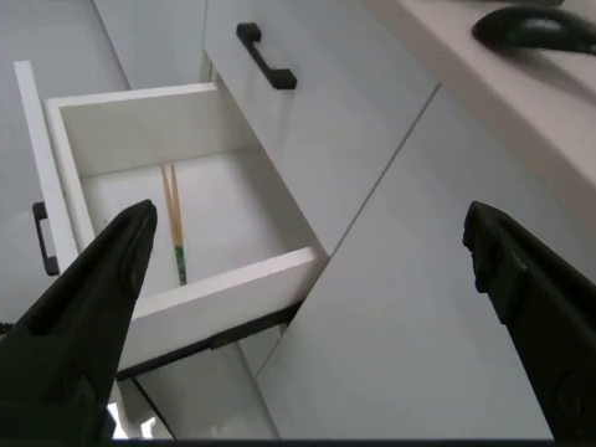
distance from camera to the spot at pixel (49,116)? Answer: 48.7 cm from the camera.
Could you estimate how far the spot at pixel (260,112) is from the camera? Answer: Close to 46.2 cm.
Find the depth of the spot at pixel (314,216). Answer: Looks like 40.8 cm.
What's the camera depth reading for the spot at pixel (471,384)? Answer: It's about 27.7 cm away.
Which is at less depth: the spot at pixel (390,153) or the spot at pixel (246,42)? Answer: The spot at pixel (390,153) is closest.
What's the camera's distance to the spot at pixel (273,129)? Answer: 44.5 cm.
